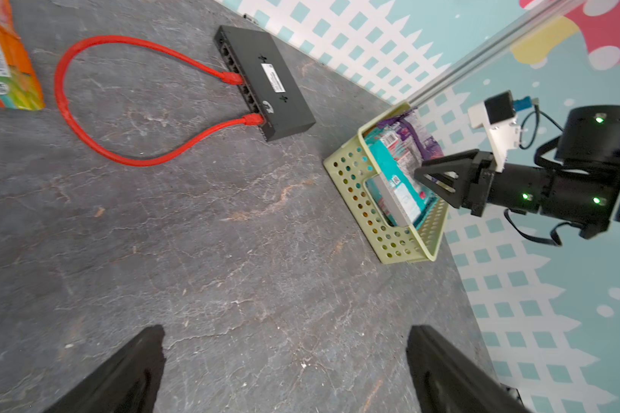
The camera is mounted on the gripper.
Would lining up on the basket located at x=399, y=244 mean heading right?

yes

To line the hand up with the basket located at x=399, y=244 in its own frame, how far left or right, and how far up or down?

right: 177 mm / down: 146 mm

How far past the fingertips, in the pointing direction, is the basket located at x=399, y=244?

approx. 255 mm

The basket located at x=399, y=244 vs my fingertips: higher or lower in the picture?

higher

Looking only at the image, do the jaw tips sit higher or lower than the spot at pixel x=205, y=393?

higher

